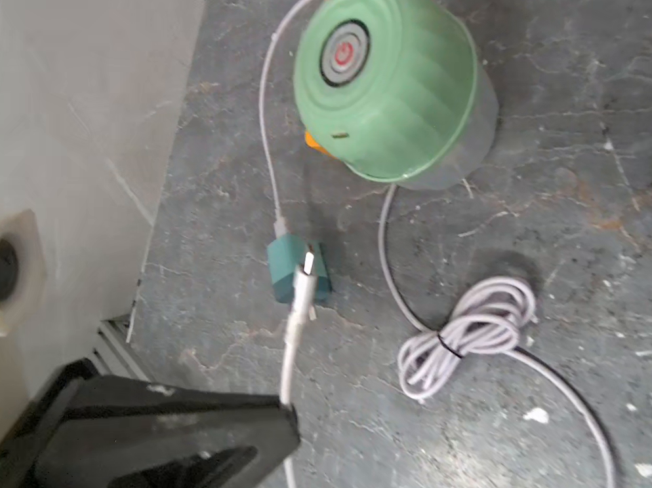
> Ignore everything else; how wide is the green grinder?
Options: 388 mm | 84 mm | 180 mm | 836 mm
84 mm
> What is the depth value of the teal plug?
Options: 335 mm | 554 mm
335 mm
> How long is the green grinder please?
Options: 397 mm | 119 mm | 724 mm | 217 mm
119 mm
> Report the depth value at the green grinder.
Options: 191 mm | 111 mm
191 mm
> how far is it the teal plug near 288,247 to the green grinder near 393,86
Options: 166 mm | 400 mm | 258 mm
166 mm
